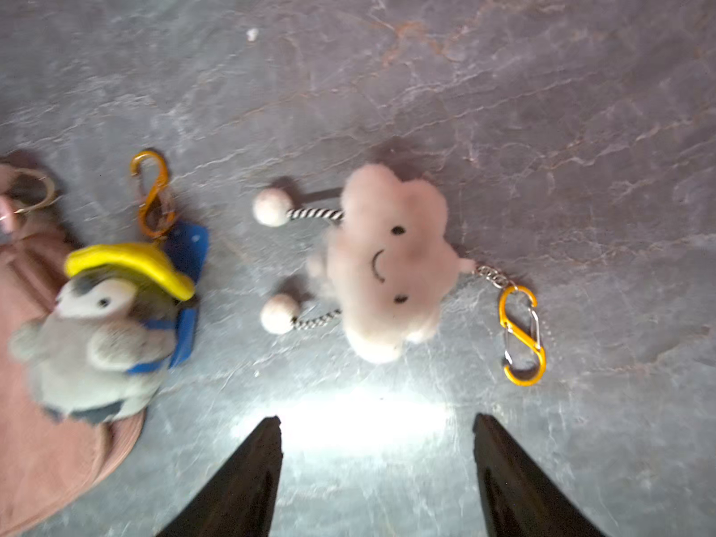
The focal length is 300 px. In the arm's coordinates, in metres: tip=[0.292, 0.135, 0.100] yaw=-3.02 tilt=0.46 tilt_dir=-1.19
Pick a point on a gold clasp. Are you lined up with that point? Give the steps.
Gold clasp: pixel (508, 325)
Spot straight below the gripper: (389, 367)
Offset right in the picture: about 0.067 m
Offset up in the picture: about 0.015 m
Picture right, in the arm's axes = (cos(yaw), sin(yaw)) = (cos(-3.02), sin(-3.02)) = (-0.993, -0.121)
Picture up, in the arm's axes = (-sin(yaw), cos(yaw)) = (0.121, -0.993)
Move = offset right * picture right + offset up * picture up = 0.067 * (-0.993, -0.121) + 0.015 * (0.121, -0.993) = (-0.065, -0.023) m
Goal = tip + move = (0.292, 0.135) + (-0.065, -0.023) = (0.227, 0.112) m
Distance to move = sqrt((-0.065)^2 + (-0.023)^2) = 0.069 m
Lined up (within 0.02 m)? 0.069 >= 0.02, so no
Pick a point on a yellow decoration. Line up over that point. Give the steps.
Yellow decoration: pixel (138, 256)
Spot straight below the gripper: (389, 367)
Offset right in the picture: about -0.132 m
Offset up in the picture: about 0.051 m
Picture right, in the arm's axes = (cos(yaw), sin(yaw)) = (cos(-3.02), sin(-3.02)) = (-0.993, -0.121)
Picture up, in the arm's axes = (-sin(yaw), cos(yaw)) = (0.121, -0.993)
Move = offset right * picture right + offset up * picture up = -0.132 * (-0.993, -0.121) + 0.051 * (0.121, -0.993) = (0.137, -0.035) m
Goal = tip + move = (0.292, 0.135) + (0.137, -0.035) = (0.429, 0.100) m
Distance to move = sqrt(0.137^2 + (-0.035)^2) = 0.141 m
Lined up already (within 0.02 m)? 0.141 >= 0.02, so no
